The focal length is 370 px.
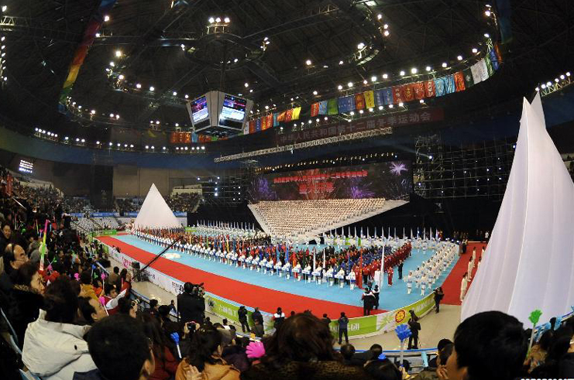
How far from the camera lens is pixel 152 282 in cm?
1902

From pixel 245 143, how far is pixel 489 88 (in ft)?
119

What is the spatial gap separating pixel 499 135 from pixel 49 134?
52.7 metres

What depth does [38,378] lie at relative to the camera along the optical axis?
2774 mm

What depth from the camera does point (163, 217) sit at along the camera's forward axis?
4013 centimetres

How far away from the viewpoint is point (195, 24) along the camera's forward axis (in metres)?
33.7

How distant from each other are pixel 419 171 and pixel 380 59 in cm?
1115

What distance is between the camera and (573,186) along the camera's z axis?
8.57m

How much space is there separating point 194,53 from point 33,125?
25366 millimetres

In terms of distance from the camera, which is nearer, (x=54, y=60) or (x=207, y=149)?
(x=54, y=60)

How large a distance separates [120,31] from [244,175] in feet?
77.3

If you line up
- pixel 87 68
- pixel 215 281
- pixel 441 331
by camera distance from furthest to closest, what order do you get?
pixel 87 68, pixel 215 281, pixel 441 331

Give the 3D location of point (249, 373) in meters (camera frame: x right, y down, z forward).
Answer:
(-0.17, 0.83, 1.71)

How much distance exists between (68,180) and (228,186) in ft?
73.8

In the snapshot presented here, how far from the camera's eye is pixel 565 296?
25.0 feet

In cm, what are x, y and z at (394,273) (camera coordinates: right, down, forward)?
(560, 434, 1918)

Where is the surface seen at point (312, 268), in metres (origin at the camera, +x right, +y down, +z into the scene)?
(1.30, 3.92, 18.74)

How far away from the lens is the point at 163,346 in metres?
3.44

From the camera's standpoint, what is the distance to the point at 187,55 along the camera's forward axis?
1228 inches

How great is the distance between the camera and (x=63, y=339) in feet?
8.91

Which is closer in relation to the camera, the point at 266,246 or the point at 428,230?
the point at 266,246

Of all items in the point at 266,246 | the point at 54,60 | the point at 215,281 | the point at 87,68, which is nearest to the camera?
the point at 215,281

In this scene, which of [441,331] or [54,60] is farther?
[54,60]
